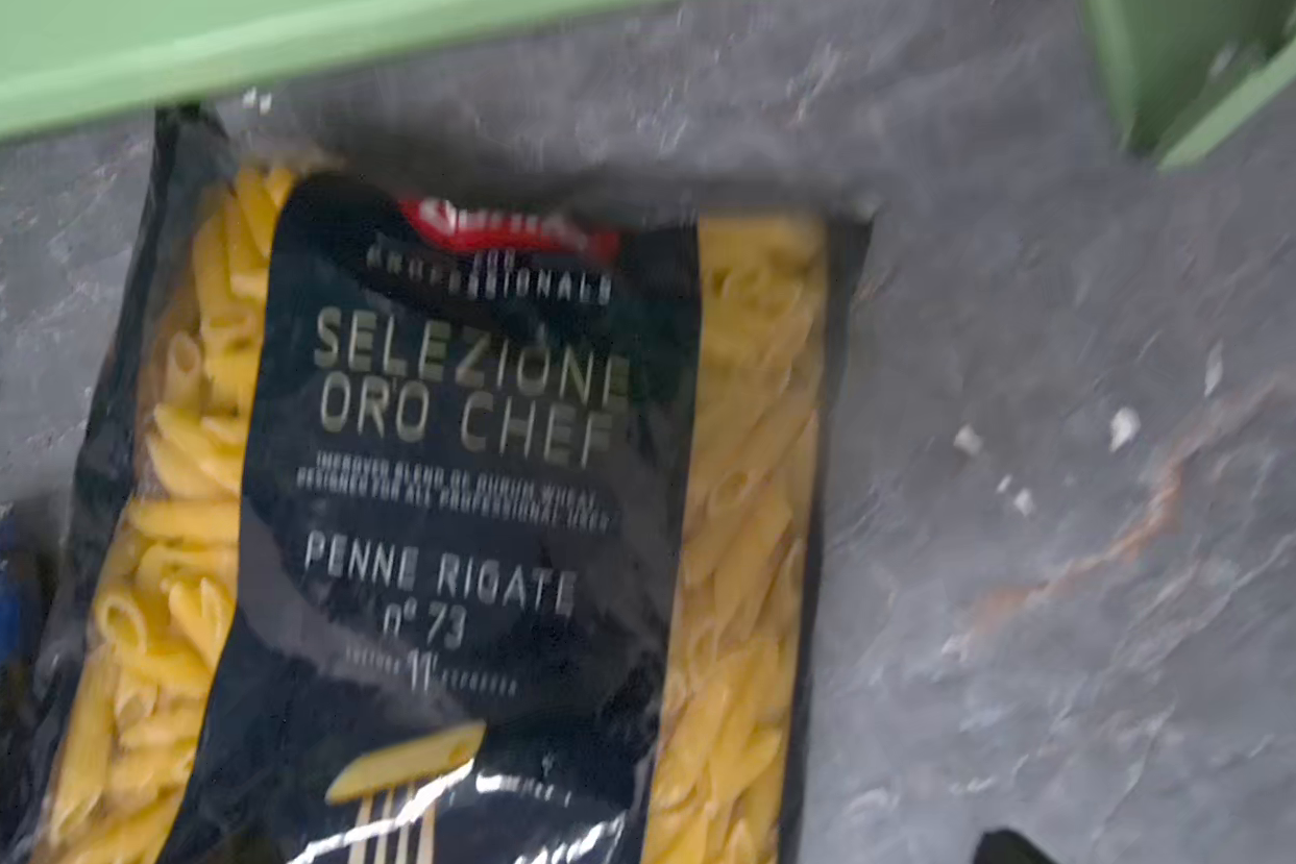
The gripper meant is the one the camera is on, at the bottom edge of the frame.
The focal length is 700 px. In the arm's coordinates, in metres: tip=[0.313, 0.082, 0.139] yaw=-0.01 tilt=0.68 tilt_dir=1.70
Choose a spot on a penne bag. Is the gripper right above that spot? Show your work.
Penne bag: at (474, 483)
Going straight down, the gripper lands at: (658, 756)
Error right in the image ≈ -0.042 m
Error up in the image ≈ 0.059 m
Image right, in the arm's axes = (cos(yaw), sin(yaw)) = (cos(-0.01), sin(-0.01)) = (1.000, -0.010)
Image up, in the arm's axes = (-sin(yaw), cos(yaw)) = (0.010, 1.000)
Move = error right × image right + error up × image up = -0.042 × (1.000, -0.010) + 0.059 × (0.010, 1.000) = (-0.041, 0.059) m
New position = tip + move = (0.313, 0.082) + (-0.041, 0.059) = (0.272, 0.141) m
Distance to move = √((-0.041)² + 0.059²) = 0.072 m
Lined up (within 0.02 m)? 0.072 ≥ 0.02, so no
